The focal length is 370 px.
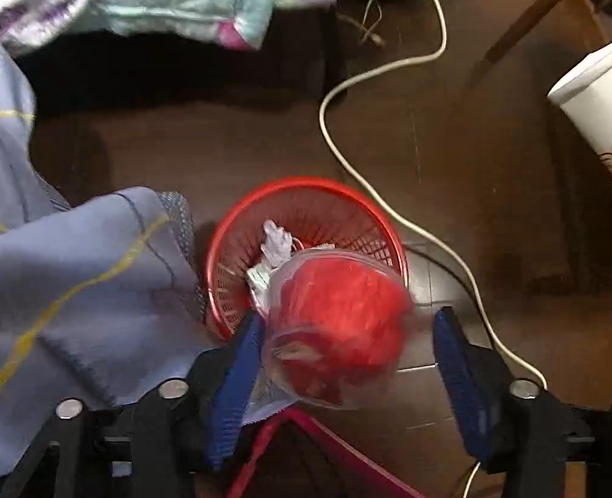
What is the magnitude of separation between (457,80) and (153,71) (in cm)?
58.6

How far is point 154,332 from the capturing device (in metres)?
0.182

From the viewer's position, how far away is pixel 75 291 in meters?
0.146

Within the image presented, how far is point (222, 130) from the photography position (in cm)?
56.6

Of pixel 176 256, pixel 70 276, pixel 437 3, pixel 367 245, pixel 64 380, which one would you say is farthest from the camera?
pixel 437 3

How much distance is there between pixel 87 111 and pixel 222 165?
281mm

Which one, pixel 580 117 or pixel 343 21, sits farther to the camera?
pixel 343 21

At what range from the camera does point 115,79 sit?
0.552 meters

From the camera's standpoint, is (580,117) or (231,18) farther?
(231,18)

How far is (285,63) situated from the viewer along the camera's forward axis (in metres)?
0.599

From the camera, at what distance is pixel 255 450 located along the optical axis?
480 mm

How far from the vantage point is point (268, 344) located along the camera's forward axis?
110 mm

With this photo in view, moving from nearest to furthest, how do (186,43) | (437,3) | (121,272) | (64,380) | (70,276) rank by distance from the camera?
(64,380), (70,276), (121,272), (437,3), (186,43)

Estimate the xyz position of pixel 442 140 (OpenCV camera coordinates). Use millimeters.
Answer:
(245, -196, 617)

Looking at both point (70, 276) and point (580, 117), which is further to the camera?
point (70, 276)

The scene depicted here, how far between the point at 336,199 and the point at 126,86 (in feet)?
1.468

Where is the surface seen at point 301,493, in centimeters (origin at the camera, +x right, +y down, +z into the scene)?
(-1.8, 39.0, 50.1)

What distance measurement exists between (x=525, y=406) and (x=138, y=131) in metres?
0.624

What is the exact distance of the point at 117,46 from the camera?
559 mm

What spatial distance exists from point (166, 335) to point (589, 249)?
81.6cm

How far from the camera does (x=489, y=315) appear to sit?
579 mm

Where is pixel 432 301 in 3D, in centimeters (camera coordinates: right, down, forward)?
(20.3, 8.7, 57.1)

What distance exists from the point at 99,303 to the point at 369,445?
505 millimetres
